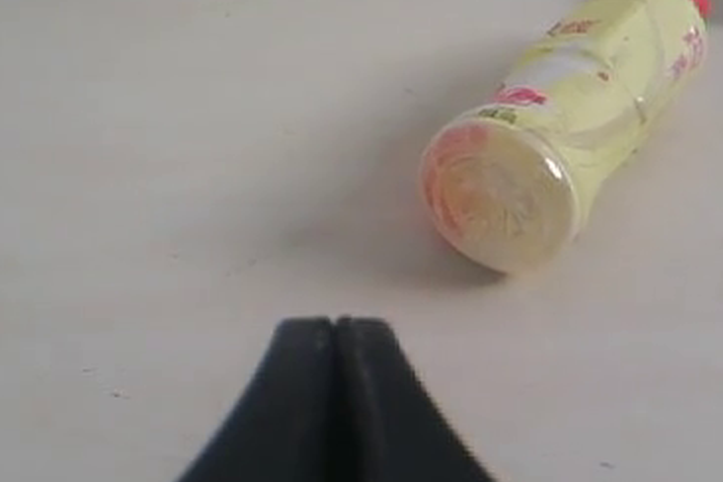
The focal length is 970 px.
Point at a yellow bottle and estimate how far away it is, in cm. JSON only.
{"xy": [514, 174], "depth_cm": 32.8}
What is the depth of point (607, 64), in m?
0.375
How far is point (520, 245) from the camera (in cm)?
34.3
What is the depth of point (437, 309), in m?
0.359
